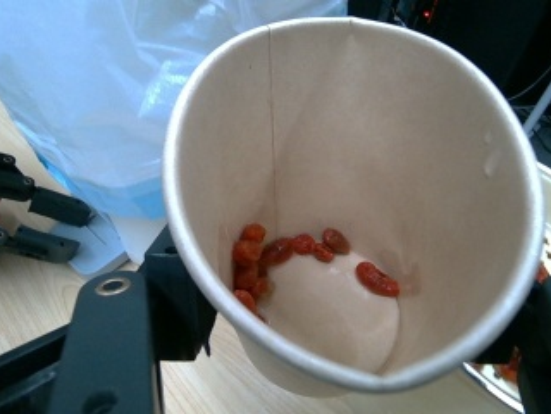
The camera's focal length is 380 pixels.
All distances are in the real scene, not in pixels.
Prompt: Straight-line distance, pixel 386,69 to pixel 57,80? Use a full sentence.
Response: In the real scene, pixel 386,69 and pixel 57,80 are separated by 0.131 m, point to point.

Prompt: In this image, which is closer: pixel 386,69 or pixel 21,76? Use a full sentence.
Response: Between pixel 386,69 and pixel 21,76, the one that comes first in depth is pixel 386,69.

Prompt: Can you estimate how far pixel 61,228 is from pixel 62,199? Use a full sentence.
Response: The straight-line distance between pixel 62,199 and pixel 61,228 is 0.032 m.

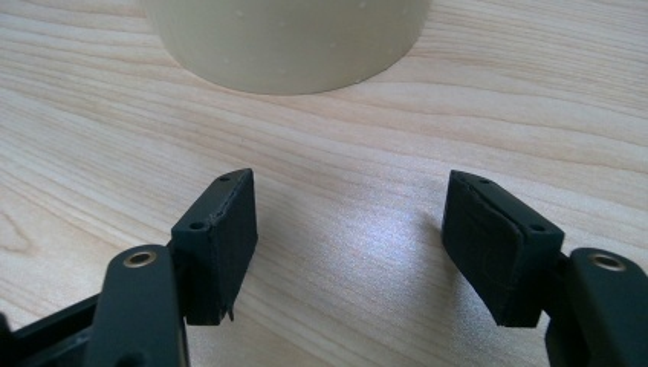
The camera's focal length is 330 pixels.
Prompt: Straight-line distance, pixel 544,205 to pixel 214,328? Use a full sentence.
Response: In the real scene, pixel 544,205 and pixel 214,328 are separated by 0.112 m, point to point.

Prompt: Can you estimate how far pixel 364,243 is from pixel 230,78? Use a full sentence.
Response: The straight-line distance between pixel 230,78 and pixel 364,243 is 0.083 m.

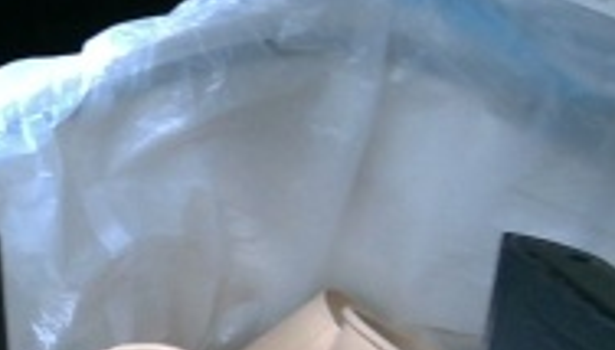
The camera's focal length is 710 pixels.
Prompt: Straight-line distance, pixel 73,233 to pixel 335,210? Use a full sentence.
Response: In the real scene, pixel 73,233 and pixel 335,210 are separated by 0.101 m, point to point.

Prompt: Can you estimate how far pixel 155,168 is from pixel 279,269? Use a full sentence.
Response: The straight-line distance between pixel 279,269 and pixel 155,168 is 0.075 m.

